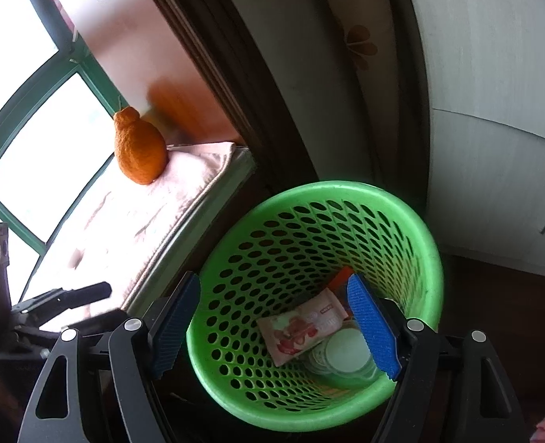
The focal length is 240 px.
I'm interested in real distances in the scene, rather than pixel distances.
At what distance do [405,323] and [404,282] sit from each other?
0.755 feet

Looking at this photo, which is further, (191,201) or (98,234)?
(98,234)

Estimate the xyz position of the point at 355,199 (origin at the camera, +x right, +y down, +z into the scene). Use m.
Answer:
(0.094, -0.024, 0.262)

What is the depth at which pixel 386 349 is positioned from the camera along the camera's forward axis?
0.233 feet

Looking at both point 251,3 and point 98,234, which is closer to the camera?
point 251,3

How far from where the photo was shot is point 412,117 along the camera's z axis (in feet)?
1.59

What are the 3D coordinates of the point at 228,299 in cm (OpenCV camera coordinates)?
(-6.0, 10.6, 31.3)

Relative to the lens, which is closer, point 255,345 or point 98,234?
point 255,345

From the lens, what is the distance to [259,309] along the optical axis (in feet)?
1.16

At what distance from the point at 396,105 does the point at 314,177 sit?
0.27m

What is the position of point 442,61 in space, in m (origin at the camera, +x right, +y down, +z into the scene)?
(0.250, -0.232, 0.231)

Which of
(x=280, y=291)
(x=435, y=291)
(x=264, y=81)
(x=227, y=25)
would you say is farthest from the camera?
(x=280, y=291)

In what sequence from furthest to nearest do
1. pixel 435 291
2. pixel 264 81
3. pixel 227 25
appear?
1. pixel 264 81
2. pixel 227 25
3. pixel 435 291

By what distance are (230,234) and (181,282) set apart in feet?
0.71

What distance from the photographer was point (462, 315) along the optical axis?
18.67 inches

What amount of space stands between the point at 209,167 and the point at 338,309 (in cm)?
28.2

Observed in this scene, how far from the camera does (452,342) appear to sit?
0.211 feet

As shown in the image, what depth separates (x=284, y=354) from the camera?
0.31 m

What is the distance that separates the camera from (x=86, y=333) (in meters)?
0.11

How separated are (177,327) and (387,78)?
0.54 metres

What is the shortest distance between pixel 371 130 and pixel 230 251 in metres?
0.47

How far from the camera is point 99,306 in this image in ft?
0.85

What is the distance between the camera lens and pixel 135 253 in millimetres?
288
